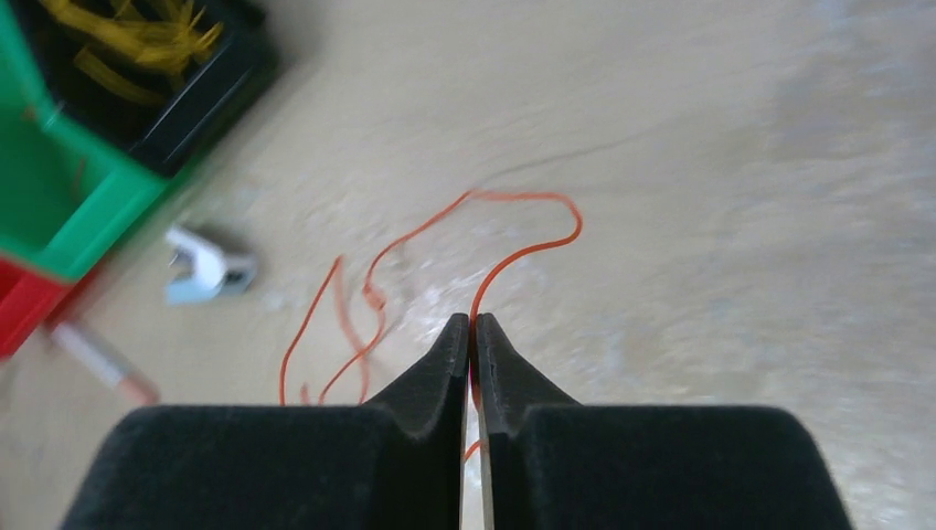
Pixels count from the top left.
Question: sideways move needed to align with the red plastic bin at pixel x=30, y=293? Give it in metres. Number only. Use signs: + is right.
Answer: -0.335

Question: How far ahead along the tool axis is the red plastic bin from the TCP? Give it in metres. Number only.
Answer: 0.130

